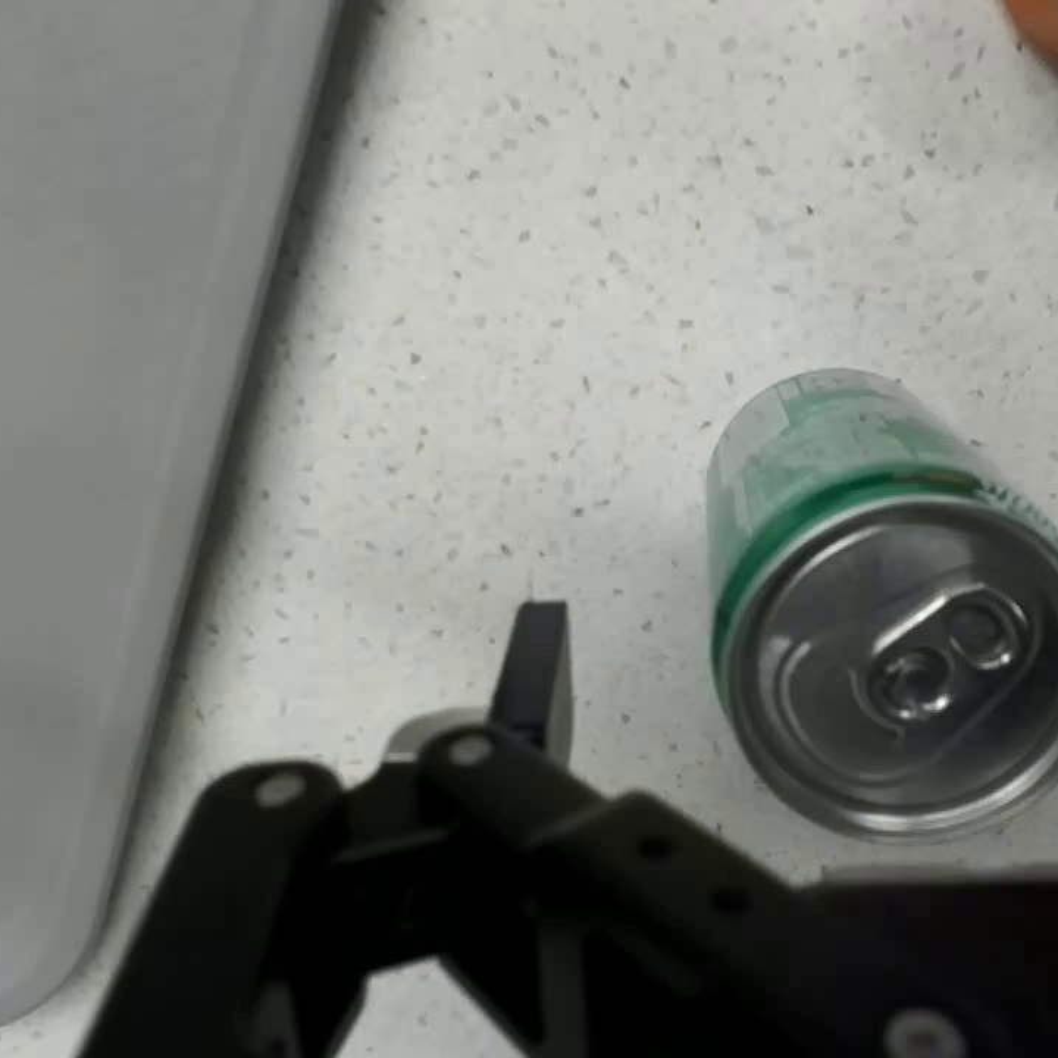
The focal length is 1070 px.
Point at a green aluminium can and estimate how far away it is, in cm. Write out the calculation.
Location: (913, 648)
Endpoints: (716, 683), (1051, 525)
Size in the image = sqrt((1051 - 716)^2 + (683 - 525)^2) = 370 px
Physical size ≈ 5.2 cm
Distance = focal length * physical size / size in the image = 1070 * 5.2 / 370 = 15.0 cm
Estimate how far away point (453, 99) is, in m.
0.23
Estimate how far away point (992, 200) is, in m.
0.23
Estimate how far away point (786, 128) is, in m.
0.23
